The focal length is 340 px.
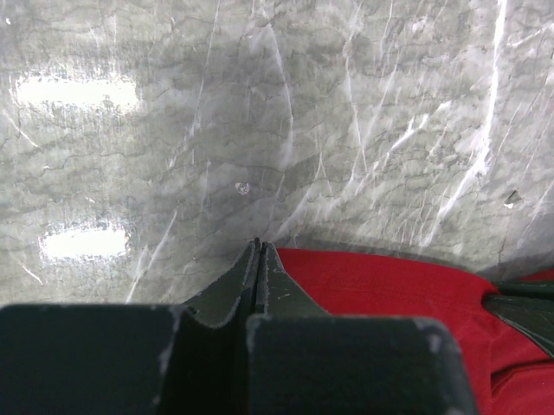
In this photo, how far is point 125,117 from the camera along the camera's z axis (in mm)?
143

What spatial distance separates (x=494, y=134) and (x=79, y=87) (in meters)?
0.220

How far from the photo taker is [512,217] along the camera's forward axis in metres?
0.224

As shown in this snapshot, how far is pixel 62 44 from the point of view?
130 millimetres

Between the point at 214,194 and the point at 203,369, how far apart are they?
0.394 ft

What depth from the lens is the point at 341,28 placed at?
0.157m

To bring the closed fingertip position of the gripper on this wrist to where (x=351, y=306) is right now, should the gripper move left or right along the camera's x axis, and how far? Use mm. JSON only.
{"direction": "right", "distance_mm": 50}

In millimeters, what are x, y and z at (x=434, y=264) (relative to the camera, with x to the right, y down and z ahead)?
(99, 34, 209)

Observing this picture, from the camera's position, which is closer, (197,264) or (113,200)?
(113,200)

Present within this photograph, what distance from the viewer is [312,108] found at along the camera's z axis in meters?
0.165

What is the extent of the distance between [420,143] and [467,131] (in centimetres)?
3.2

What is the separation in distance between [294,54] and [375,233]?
10.7 cm

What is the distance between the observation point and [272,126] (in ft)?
0.532

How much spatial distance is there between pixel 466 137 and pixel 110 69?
0.188 metres

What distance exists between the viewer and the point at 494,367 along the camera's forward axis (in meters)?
0.253

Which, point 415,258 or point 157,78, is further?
point 415,258

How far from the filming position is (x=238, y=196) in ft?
0.551

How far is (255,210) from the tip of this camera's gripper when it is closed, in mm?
29

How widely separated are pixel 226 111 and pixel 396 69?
9.0cm

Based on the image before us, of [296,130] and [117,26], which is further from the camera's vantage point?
[296,130]

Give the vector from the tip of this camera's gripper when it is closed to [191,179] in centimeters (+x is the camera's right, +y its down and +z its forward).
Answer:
(-3.3, -3.2, 1.0)

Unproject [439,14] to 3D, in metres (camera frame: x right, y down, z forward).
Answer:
(0.082, -0.098, 0.168)

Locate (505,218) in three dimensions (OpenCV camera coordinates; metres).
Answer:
(0.153, 0.006, 0.223)

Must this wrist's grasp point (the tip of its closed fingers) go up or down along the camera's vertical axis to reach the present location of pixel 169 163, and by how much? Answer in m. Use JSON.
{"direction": "up", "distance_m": 0.039}

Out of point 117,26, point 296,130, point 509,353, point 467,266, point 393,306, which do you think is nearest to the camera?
point 117,26

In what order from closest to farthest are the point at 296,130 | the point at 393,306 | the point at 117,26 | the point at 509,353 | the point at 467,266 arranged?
the point at 117,26, the point at 296,130, the point at 393,306, the point at 467,266, the point at 509,353

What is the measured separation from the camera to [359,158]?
0.591 ft
